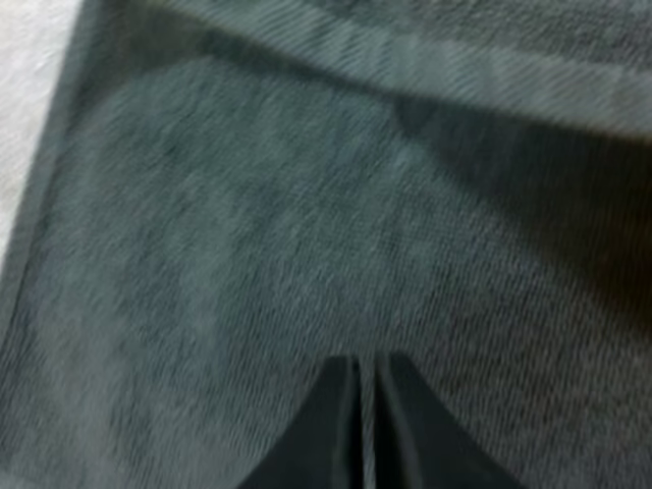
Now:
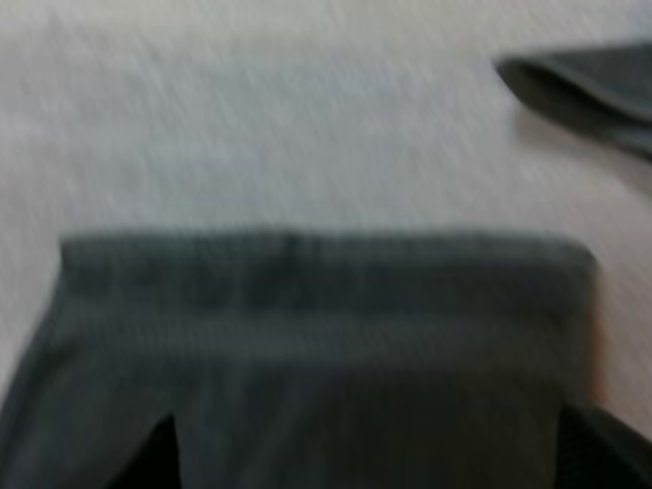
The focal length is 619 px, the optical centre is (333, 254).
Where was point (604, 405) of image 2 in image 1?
out of view
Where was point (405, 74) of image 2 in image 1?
out of view
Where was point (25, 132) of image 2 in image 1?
out of view
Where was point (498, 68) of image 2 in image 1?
out of view
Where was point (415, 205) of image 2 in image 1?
out of view
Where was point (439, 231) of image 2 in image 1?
out of view
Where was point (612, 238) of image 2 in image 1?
out of view
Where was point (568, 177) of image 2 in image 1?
out of view
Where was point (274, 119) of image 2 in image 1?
out of view
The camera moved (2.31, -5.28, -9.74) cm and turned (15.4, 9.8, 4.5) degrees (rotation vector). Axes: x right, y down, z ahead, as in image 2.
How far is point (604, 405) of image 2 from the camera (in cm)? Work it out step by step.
Same point in image 1: out of view, so can't triangulate
Estimated depth ≈ 28.8 cm
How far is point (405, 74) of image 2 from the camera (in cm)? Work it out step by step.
Same point in image 1: out of view, so can't triangulate
Estimated depth ≈ 37.3 cm
